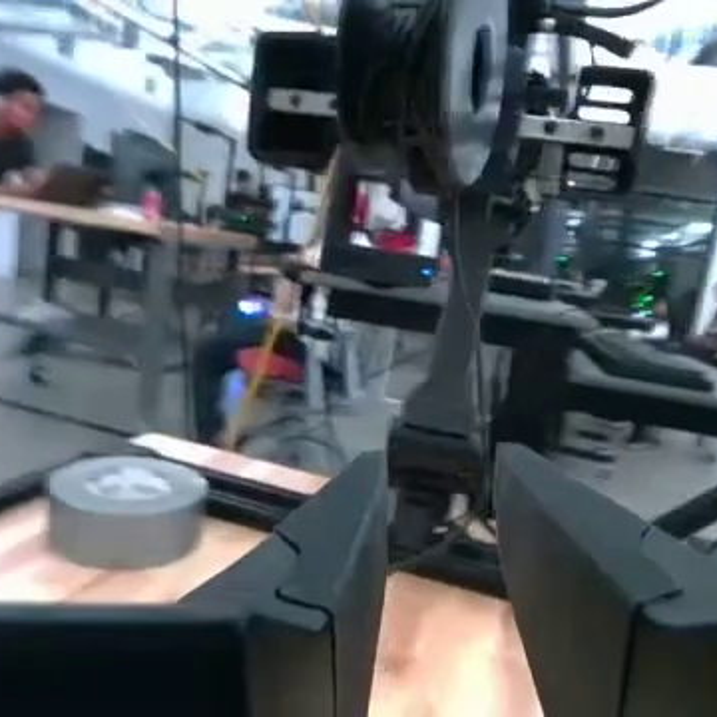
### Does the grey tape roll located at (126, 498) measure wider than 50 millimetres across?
Yes.

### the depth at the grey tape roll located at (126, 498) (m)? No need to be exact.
0.56 metres.

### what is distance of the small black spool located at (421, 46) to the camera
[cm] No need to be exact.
22 centimetres.

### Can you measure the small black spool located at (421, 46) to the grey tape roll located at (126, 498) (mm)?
473 millimetres.

